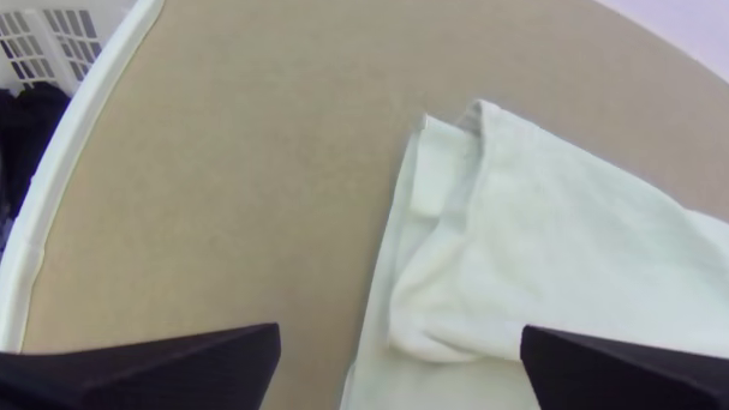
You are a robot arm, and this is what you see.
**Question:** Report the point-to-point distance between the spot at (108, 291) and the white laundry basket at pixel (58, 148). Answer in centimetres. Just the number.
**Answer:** 9.6

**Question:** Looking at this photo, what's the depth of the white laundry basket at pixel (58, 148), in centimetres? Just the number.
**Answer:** 20.1

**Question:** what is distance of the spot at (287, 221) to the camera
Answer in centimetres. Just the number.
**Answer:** 21.5

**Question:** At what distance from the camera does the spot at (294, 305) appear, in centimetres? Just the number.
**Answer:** 19.9

